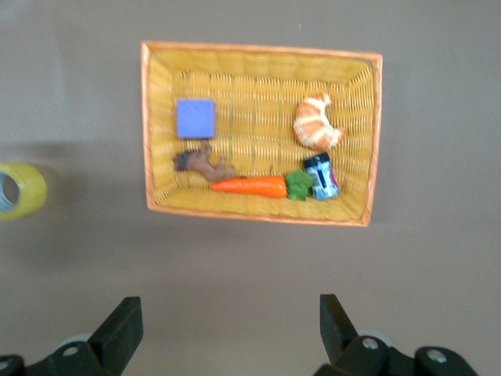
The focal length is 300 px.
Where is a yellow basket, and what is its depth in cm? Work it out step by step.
Pixel: (256, 84)
Edge pixels: (143, 127), (379, 139)
Apparent size = √((379 − 143)² + (139 − 127)²) = 236 px
Actual size ≈ 40.0 cm
Distance from the camera = focal length × actual size ÷ apparent size = 300 × 40.0 ÷ 236 = 50.8 cm
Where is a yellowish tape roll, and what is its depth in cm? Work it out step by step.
Pixel: (32, 187)
Edge pixels: (23, 163), (23, 215)
Apparent size = 215 − 163 = 52 px
Actual size ≈ 10.3 cm
Distance from the camera = focal length × actual size ÷ apparent size = 300 × 10.3 ÷ 52 = 59.4 cm
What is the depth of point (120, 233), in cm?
61.4
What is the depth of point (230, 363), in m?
0.642
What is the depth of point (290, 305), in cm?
62.0
